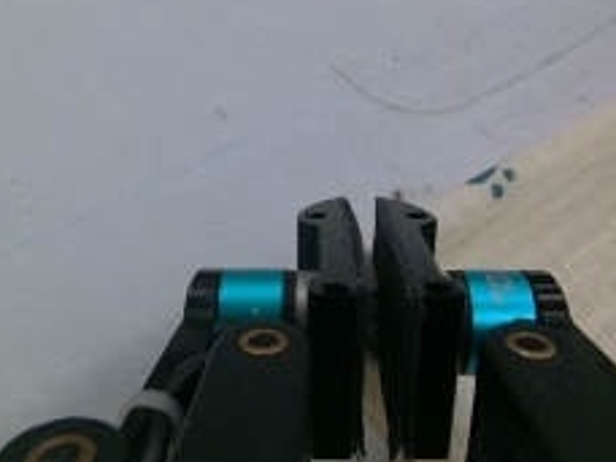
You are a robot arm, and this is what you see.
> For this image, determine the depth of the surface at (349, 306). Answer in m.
Roughly 0.077 meters.
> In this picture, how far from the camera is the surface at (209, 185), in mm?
Roughly 157 millimeters.
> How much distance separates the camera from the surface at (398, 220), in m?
Roughly 0.097 meters.
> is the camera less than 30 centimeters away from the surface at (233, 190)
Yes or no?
Yes.
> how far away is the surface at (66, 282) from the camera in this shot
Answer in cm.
Roughly 13.5 centimeters.
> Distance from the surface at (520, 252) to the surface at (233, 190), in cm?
Roughly 8.0 centimeters.
